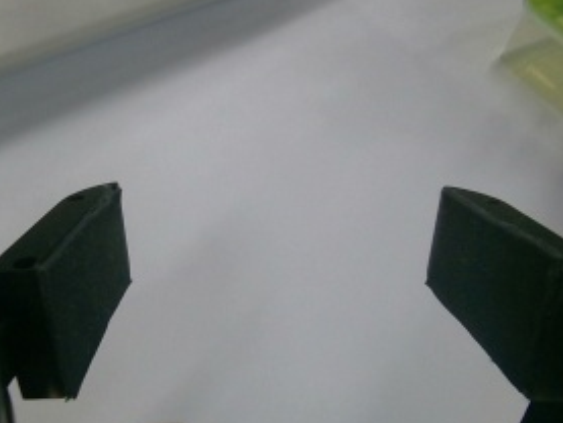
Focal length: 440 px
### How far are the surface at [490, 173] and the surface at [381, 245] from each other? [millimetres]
112 millimetres

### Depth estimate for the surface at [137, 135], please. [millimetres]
238 millimetres

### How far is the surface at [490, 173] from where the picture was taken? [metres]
0.302 metres

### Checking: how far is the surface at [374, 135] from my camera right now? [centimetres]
29.2 centimetres

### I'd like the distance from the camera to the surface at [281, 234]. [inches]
9.0 inches

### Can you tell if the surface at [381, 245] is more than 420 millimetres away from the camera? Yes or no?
no

